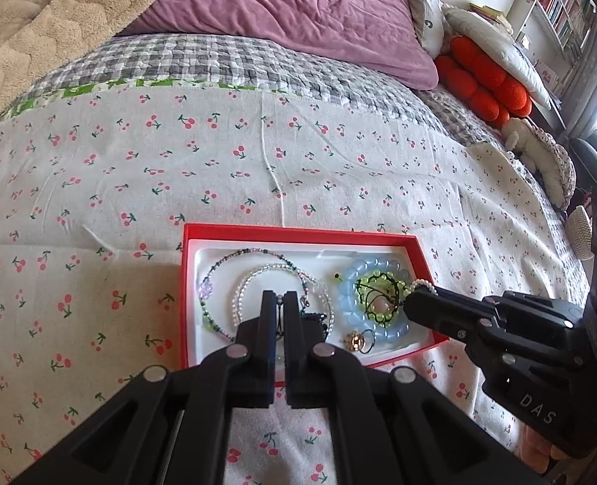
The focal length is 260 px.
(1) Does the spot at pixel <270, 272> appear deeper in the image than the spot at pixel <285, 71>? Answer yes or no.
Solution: no
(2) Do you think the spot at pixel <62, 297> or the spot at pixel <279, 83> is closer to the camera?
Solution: the spot at pixel <62, 297>
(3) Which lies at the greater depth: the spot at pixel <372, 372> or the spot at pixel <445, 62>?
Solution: the spot at pixel <445, 62>
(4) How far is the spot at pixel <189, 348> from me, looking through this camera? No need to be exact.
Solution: 0.12 m
